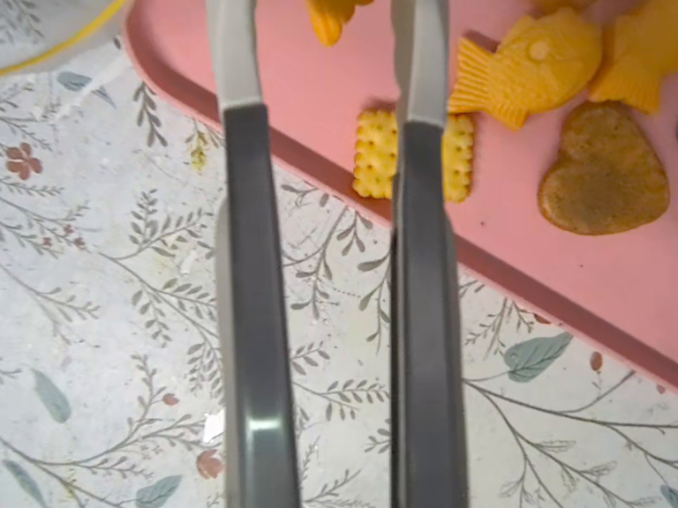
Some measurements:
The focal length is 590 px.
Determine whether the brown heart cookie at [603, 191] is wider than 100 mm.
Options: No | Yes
No
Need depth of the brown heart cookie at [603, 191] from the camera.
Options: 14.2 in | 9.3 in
9.3 in
